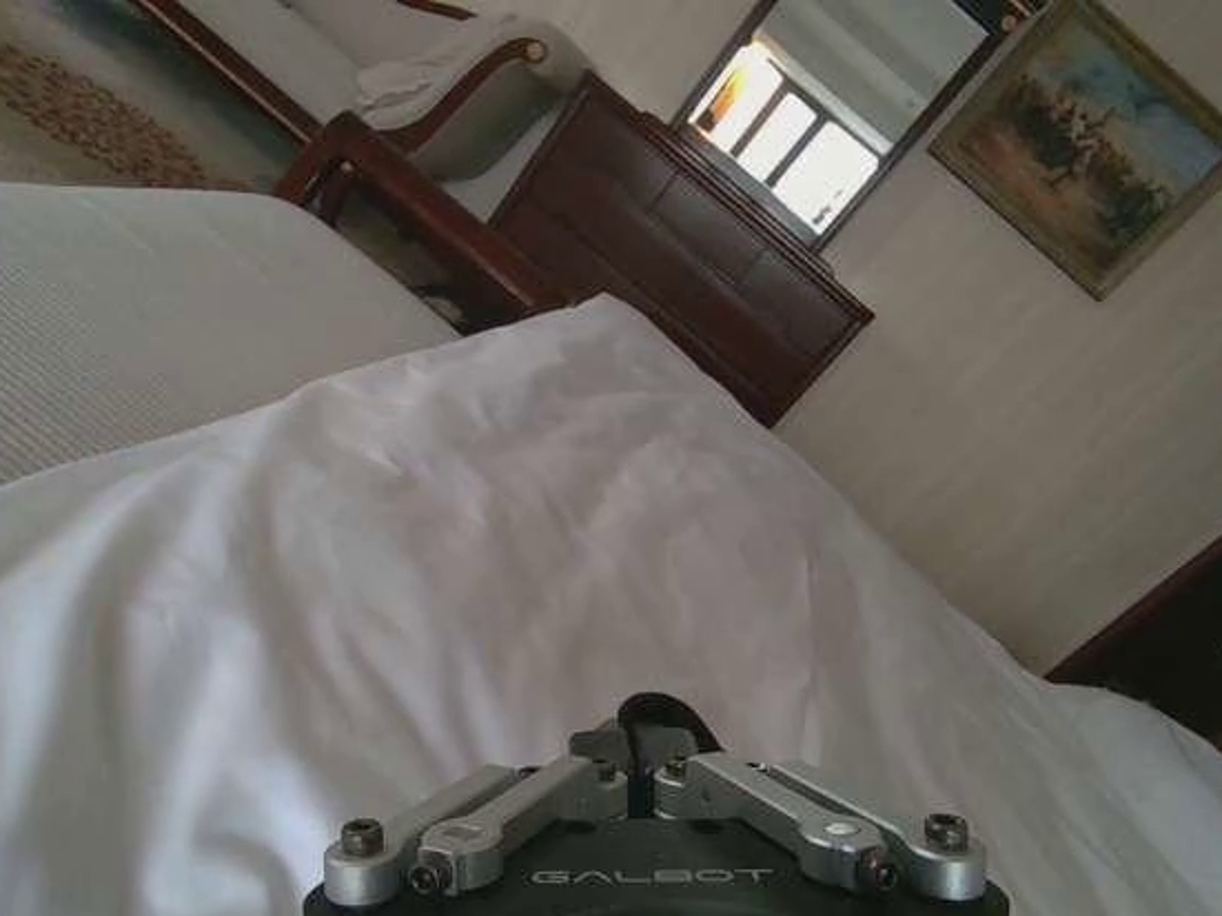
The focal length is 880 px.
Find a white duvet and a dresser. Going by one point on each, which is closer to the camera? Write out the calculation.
White duvet: at (171, 655), depth ≈ 32.0 cm
Dresser: at (622, 209), depth ≈ 276.9 cm
Depths: 32.0 < 276.9
Answer: white duvet
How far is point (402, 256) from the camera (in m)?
2.965
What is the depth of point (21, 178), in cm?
176.8
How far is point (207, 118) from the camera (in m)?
2.802
